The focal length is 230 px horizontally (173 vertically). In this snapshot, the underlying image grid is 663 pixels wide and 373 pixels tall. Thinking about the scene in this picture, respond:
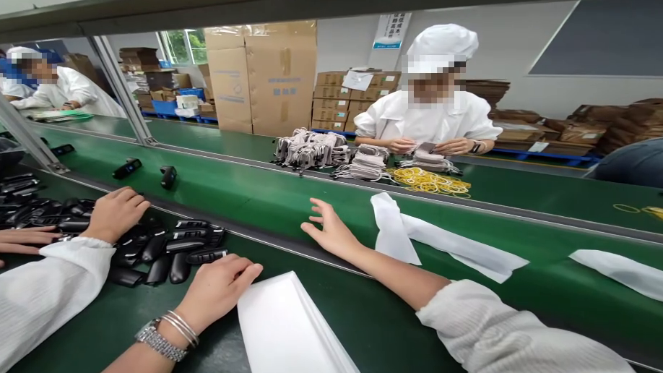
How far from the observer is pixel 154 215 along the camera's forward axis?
1.405ft

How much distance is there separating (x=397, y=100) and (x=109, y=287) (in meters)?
1.156

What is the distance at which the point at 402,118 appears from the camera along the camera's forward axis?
106.4 centimetres

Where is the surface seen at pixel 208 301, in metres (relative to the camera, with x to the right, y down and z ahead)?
(-0.146, 0.184, 0.236)

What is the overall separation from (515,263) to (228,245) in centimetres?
49.2

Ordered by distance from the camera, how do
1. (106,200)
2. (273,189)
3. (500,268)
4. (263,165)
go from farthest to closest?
(263,165) > (273,189) > (500,268) > (106,200)

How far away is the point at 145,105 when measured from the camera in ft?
13.139

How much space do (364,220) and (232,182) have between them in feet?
1.297

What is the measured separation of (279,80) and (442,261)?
3.820 feet

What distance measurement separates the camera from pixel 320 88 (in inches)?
116.95

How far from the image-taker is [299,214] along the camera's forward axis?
517mm

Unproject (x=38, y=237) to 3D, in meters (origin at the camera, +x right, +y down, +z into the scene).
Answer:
(-0.543, 0.123, 0.308)

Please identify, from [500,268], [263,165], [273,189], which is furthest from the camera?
[263,165]

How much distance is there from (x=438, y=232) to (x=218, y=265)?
1.298ft

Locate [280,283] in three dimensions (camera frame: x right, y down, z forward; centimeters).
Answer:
(-7.5, 19.3, 32.0)

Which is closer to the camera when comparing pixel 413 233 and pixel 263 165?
pixel 413 233

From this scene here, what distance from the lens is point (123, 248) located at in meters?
0.330

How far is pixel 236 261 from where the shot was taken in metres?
0.307

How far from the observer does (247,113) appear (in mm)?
1089

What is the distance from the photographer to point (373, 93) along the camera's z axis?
3077 millimetres

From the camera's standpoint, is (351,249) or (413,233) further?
(413,233)

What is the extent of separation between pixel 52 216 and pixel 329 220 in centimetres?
61.6

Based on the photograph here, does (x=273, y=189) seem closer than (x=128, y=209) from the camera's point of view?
No
